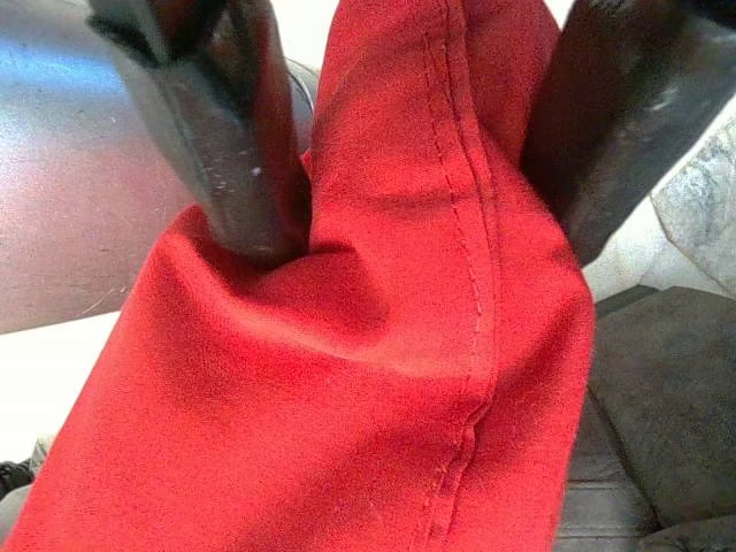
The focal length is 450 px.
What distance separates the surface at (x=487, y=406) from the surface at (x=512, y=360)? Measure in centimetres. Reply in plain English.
A string stretched from the surface at (x=487, y=406) to the surface at (x=512, y=360) would measure 0.8 cm.
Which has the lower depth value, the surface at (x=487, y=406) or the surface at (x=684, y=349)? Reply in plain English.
Checking the surface at (x=487, y=406) against the surface at (x=684, y=349), the one with less depth is the surface at (x=487, y=406).
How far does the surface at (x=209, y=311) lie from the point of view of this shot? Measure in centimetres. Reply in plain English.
The surface at (x=209, y=311) has a depth from the camera of 8.0 cm.
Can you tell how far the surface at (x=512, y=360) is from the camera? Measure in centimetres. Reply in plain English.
By my estimate, the surface at (x=512, y=360) is 6.9 cm from the camera.
